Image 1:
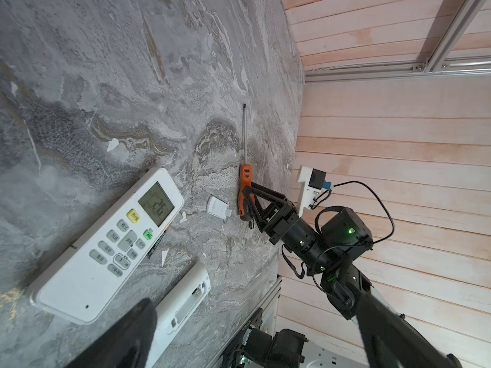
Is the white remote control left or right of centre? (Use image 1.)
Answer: left
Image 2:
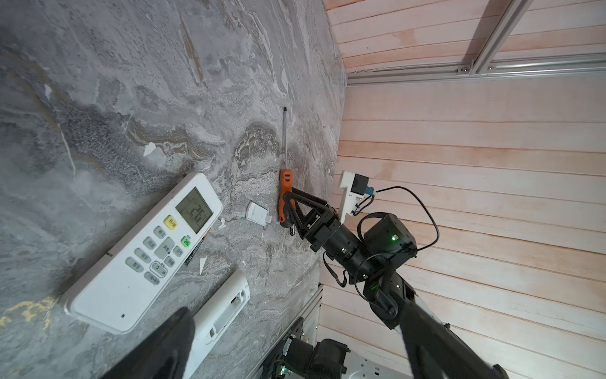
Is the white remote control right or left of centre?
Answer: left
